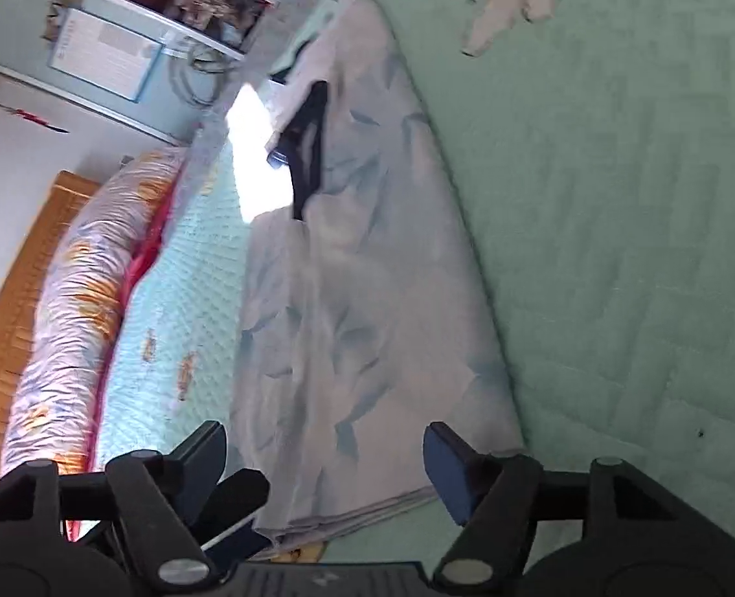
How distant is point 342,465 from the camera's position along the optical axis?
0.692ft

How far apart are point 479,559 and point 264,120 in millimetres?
714

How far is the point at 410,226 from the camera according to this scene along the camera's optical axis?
238 mm

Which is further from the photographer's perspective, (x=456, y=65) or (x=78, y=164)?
(x=78, y=164)

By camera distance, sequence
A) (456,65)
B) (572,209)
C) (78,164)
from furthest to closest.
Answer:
(78,164) > (456,65) > (572,209)

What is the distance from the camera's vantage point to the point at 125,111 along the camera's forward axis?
2.385 m

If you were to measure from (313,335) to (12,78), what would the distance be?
2.977 m

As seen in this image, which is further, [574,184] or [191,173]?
[191,173]

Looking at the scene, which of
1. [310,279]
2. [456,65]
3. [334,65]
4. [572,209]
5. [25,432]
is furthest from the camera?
[25,432]

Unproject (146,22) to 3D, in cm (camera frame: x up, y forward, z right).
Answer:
(142.9, 198.7, -109.6)

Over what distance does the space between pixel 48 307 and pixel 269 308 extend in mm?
1155

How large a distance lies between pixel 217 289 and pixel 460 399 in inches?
16.69

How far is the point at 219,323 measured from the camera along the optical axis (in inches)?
19.45

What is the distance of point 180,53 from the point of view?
2.152m

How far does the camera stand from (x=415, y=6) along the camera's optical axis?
34.9 cm

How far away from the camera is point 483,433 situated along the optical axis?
0.156 m

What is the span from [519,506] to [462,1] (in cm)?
32.0

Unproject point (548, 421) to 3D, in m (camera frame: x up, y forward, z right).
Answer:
(-0.037, 0.136, 0.055)

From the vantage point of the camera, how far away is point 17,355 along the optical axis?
51.96 inches

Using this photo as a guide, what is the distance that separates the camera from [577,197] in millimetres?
156

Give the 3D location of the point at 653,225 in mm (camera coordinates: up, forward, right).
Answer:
(23, 127, 87)

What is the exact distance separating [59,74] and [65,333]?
1.940 meters

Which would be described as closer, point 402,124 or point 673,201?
point 673,201
